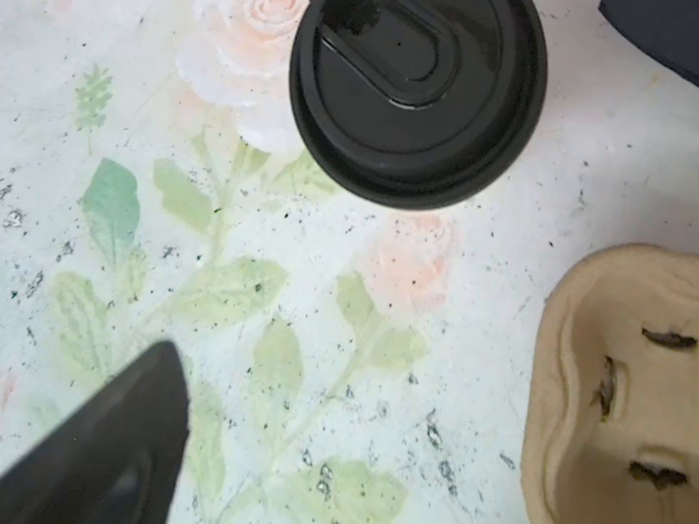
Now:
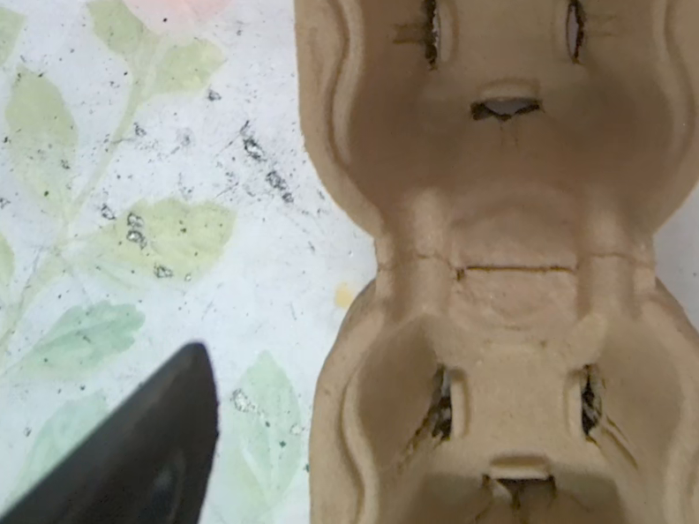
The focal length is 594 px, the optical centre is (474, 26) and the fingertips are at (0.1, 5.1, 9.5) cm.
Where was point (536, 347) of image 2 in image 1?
out of view
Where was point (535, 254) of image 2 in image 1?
out of view
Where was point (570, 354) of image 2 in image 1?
out of view
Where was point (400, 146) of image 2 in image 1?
[580, 495]
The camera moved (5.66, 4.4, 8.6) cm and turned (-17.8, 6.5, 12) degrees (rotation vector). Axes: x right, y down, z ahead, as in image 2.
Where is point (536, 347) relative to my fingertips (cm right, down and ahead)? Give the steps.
Same point in image 1: out of view, so can't triangulate
Depth by eye ≈ 16.0 cm
Right of the camera ≈ 1.7 cm
Down from the camera ≈ 8.0 cm
Offset = (right, down, depth) - fingertips = (1.7, 8.0, 16.0) - (0.1, 5.1, 9.5) = (1.6, 2.9, 6.5) cm
Between the fingers? no
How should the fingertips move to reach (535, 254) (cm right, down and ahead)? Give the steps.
Same point in image 1: out of view, so can't triangulate
Depth by eye ≈ 15.0 cm
Right of the camera ≈ 1.5 cm
Down from the camera ≈ 5.3 cm
Offset = (right, down, depth) - fingertips = (1.5, 5.3, 15.0) - (0.1, 5.1, 9.5) = (1.4, 0.2, 5.5) cm
Between the fingers? no
